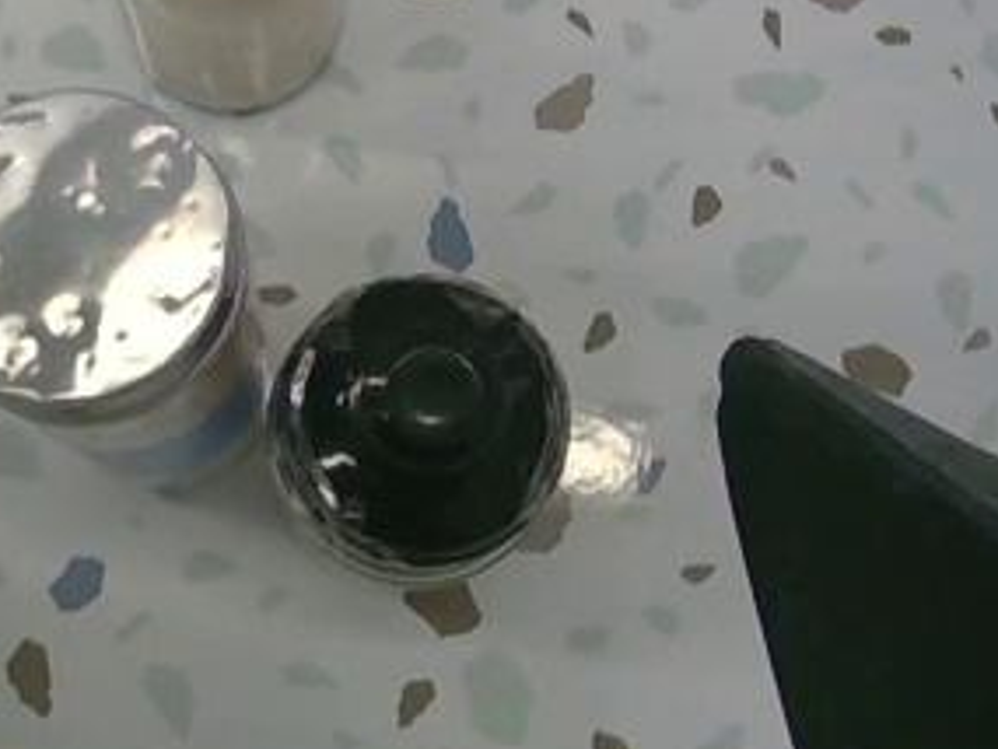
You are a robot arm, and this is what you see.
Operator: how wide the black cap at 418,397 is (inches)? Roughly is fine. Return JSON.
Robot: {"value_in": 2}
